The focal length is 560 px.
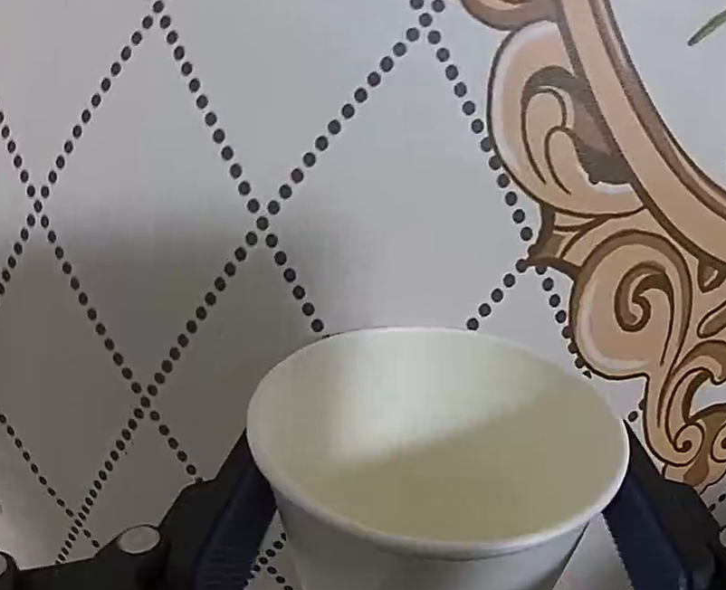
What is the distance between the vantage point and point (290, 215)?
137 millimetres

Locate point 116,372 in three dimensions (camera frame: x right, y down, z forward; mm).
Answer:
(-73, 23, 151)

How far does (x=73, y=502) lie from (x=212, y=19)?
6.24 inches

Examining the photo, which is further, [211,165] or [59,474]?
[59,474]

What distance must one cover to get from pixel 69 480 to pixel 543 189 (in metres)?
0.174

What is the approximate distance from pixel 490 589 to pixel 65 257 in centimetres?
13.5

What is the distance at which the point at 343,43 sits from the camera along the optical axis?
12.6 cm

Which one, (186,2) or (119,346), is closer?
(186,2)

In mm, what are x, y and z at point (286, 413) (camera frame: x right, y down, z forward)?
(-16, 24, 111)

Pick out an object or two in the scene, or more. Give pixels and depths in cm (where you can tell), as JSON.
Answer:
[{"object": "white paper cup", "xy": [439, 509]}, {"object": "patterned table", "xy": [157, 73], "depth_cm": 12.9}]

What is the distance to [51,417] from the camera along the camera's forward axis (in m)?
0.156

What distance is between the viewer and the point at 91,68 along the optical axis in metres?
0.128

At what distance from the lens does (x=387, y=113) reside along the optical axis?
0.130 metres

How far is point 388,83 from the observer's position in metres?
0.128

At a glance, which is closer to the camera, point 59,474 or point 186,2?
point 186,2

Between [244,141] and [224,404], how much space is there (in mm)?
72

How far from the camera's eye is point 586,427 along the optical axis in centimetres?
10.4

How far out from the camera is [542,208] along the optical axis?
135 millimetres
